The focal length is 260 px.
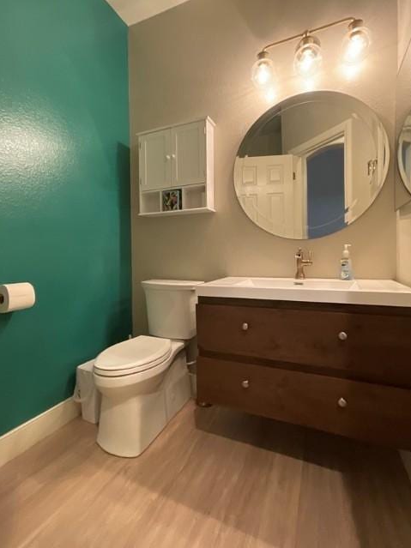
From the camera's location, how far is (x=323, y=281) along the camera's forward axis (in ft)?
4.95

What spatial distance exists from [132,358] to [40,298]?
0.62 meters

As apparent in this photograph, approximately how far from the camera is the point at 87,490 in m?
1.17

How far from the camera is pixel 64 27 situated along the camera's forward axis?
1.52 meters

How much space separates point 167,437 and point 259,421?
0.54m

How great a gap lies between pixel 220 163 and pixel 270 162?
0.34m

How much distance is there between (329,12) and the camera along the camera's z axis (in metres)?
1.45

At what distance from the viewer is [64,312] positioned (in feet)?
5.26

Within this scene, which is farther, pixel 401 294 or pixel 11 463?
pixel 11 463

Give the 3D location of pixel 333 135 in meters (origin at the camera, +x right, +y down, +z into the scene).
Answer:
(0.76, -0.82, 1.51)

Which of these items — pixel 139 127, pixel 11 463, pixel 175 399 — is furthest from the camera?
pixel 139 127

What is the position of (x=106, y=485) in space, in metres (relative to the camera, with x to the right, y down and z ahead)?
(-0.43, 0.92, 1.19)

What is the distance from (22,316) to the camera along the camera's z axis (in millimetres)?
1373

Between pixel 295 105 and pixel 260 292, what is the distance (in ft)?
3.98

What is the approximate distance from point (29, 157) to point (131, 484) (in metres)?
1.66

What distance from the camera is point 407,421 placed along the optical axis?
1030 millimetres

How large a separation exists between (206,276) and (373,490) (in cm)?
135

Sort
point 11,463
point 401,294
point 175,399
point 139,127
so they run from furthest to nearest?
1. point 139,127
2. point 175,399
3. point 11,463
4. point 401,294

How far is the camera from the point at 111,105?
1.88m

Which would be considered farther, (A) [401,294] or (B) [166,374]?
(B) [166,374]

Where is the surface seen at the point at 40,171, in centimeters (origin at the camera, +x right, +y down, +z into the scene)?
(-91, -57, 140)

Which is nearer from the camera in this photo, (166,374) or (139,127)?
(166,374)

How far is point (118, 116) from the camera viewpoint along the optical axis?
1.96 meters
